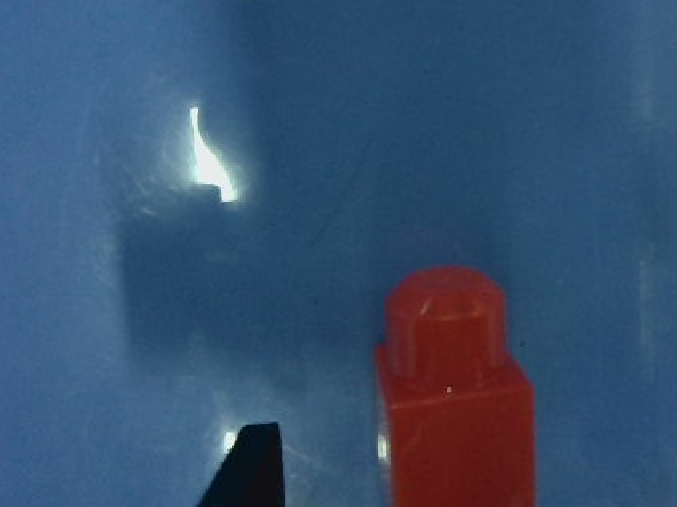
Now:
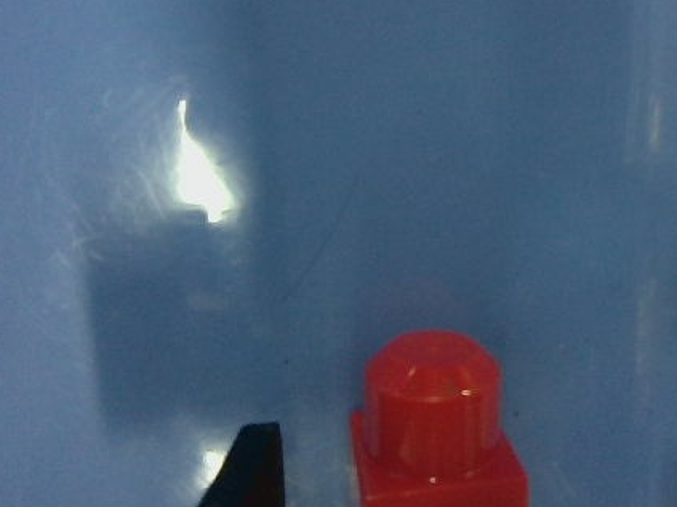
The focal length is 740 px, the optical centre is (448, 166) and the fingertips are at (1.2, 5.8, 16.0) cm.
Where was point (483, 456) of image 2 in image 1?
[493, 370]
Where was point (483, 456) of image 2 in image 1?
[493, 370]
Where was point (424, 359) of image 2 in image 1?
[438, 289]
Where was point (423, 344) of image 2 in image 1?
[436, 278]
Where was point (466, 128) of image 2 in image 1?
[466, 89]
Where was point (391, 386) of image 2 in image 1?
[408, 311]
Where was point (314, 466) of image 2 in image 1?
[339, 396]
